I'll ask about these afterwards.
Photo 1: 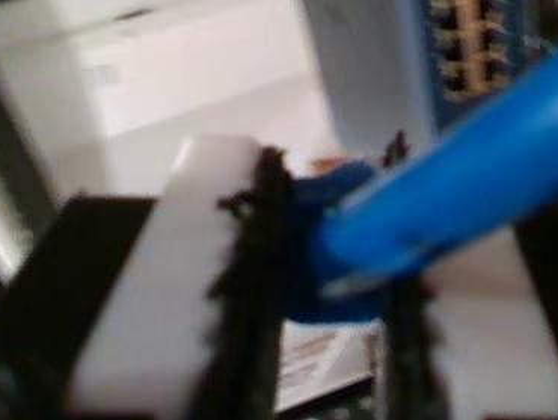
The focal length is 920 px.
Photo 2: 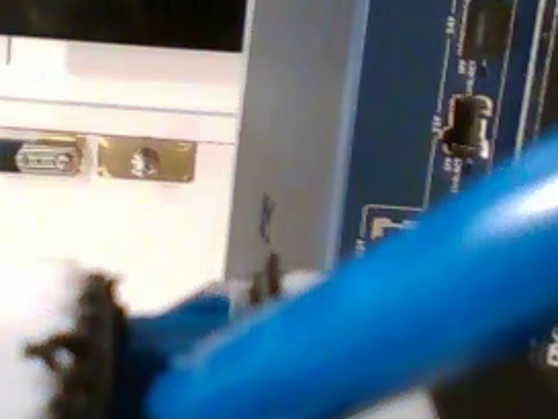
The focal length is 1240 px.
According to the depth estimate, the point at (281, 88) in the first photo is 219 centimeters from the camera.
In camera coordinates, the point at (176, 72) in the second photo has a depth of 282 centimeters.
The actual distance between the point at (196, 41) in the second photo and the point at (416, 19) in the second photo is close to 240 centimeters.
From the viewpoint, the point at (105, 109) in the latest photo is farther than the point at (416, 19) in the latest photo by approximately 248 centimeters.
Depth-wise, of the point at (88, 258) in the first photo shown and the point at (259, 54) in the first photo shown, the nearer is the point at (88, 258) in the first photo shown.
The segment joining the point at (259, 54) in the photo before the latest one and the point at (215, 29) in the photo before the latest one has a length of 12 centimeters.
